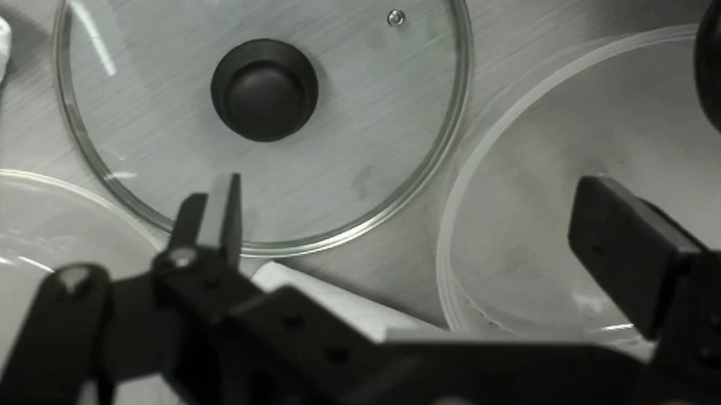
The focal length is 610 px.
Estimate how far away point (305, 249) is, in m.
0.41
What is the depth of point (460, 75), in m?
0.37
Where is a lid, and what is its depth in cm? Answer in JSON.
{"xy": [261, 30], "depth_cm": 36.1}
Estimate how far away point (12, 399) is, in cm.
8.4
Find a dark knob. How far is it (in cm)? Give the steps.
Location: (266, 84)
Edges: (218, 113), (312, 66)
Apparent size = sqrt((312 - 218)^2 + (113 - 66)^2) = 105 px
Physical size: about 5.6 cm
Depth = focal length * physical size / apparent size = 610 * 5.6 / 105 = 32.5 cm
